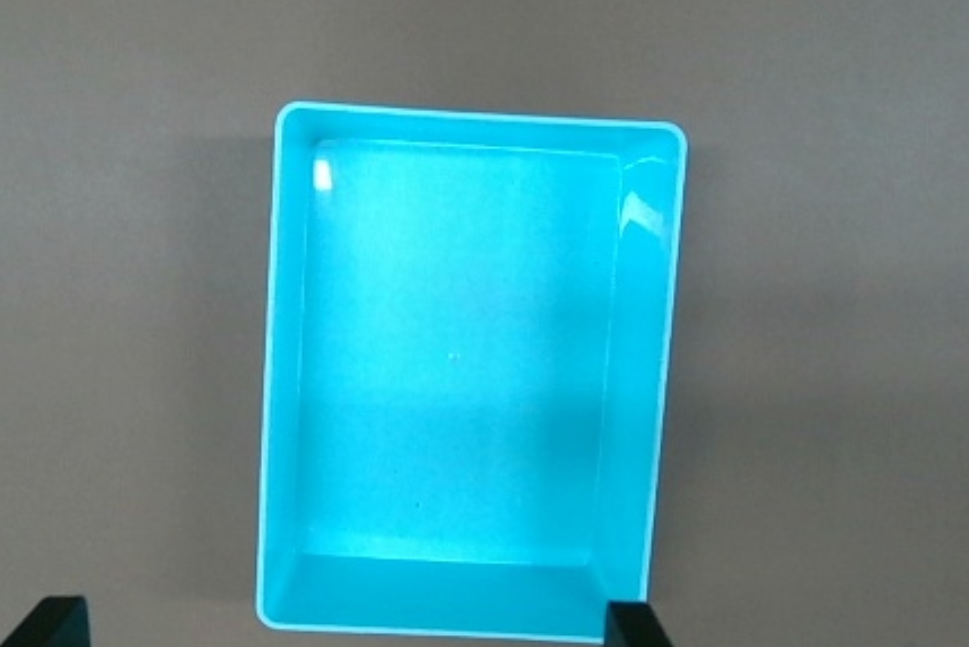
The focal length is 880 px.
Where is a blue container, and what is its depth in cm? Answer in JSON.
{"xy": [472, 267], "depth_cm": 62.2}
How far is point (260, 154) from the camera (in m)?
0.610
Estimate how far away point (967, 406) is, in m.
0.638
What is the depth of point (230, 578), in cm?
64.0
